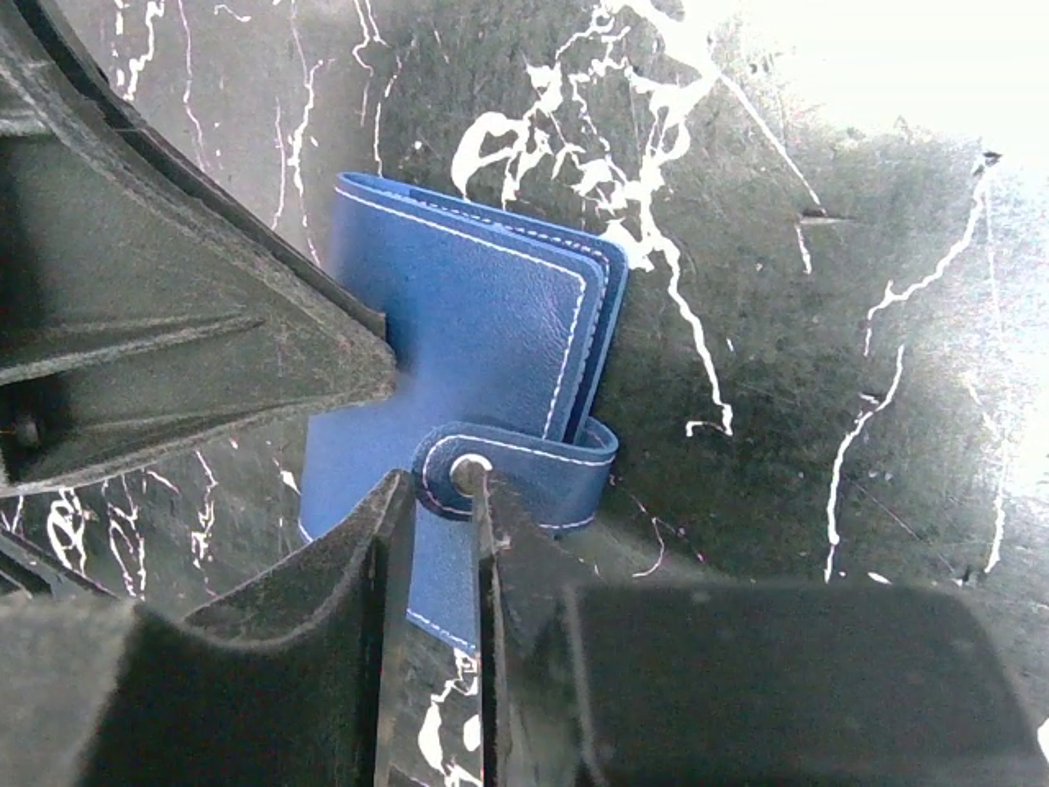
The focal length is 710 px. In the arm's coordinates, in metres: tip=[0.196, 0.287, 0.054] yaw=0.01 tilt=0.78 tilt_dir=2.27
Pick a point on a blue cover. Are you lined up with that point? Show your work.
Blue cover: pixel (497, 286)
Going straight down, the gripper lands at: (472, 464)
Gap right in the picture ≈ 0.001 m
Gap up in the picture ≈ 0.039 m
Picture right, in the arm's axes = (cos(yaw), sin(yaw)) = (cos(0.01), sin(0.01)) = (1.000, 0.010)
Picture up, in the arm's axes = (-sin(yaw), cos(yaw)) = (-0.010, 1.000)
Move = gap right × picture right + gap up × picture up = 0.001 × (1.000, 0.010) + 0.039 × (-0.010, 1.000) = (0.001, 0.039) m
New position = tip + move = (0.196, 0.287) + (0.001, 0.039) = (0.197, 0.326) m
Length of the move = √(0.001² + 0.039²) = 0.039 m
Lined up (within 0.02 m)? 0.039 ≥ 0.02, so no
